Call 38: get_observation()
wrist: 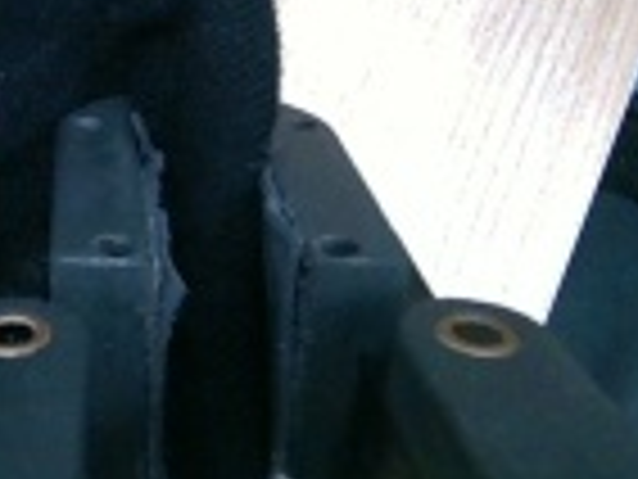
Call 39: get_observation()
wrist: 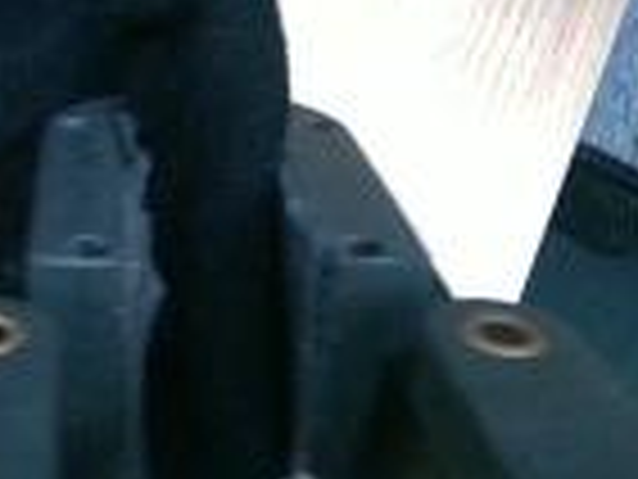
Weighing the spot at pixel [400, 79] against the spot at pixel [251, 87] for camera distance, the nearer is the spot at pixel [251, 87].
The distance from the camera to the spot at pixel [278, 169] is 8.9 centimeters.
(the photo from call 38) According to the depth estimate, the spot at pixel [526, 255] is 14.7 centimeters from the camera.
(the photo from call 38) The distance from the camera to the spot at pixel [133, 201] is 8.0 centimeters.
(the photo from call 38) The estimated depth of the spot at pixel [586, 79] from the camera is 15.5 centimeters.
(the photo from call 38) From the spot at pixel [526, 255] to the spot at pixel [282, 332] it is 7.2 centimeters.
